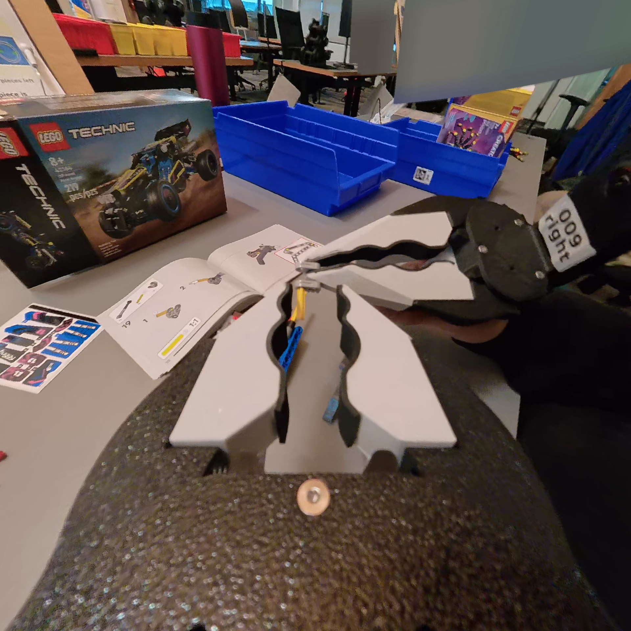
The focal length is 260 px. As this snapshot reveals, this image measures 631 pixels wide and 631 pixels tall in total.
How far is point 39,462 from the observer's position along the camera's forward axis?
175 millimetres

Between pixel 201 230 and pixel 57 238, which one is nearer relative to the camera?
pixel 57 238

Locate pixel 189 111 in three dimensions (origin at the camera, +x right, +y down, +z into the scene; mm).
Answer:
(-147, -237, 307)

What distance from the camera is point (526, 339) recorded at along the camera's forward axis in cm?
22.7

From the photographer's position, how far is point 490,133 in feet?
1.843

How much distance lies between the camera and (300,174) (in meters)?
0.427

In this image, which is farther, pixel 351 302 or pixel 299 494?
pixel 351 302

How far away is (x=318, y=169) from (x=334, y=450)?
38.0 centimetres

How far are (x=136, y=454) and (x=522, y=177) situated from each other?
1.092 m

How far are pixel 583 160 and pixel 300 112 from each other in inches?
108.41

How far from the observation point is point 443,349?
27.3cm

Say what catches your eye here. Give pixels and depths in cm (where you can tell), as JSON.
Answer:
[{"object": "open instruction booklet", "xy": [191, 300], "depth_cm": 26.1}, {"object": "grey connector", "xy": [309, 282], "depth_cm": 15.3}, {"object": "yellow axle", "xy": [300, 305]}, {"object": "sticker sheet", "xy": [41, 344], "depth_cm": 23.3}, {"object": "grey table", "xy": [61, 444], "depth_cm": 18.3}, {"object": "blue beam", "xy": [290, 350]}]

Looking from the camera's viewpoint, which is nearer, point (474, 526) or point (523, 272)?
point (474, 526)

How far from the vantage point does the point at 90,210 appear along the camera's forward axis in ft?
0.905

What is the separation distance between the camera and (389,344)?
94 mm

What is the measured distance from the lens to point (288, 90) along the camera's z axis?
2847mm

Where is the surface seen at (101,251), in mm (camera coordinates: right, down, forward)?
(-245, -73, 302)

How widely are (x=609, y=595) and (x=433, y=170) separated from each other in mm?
683
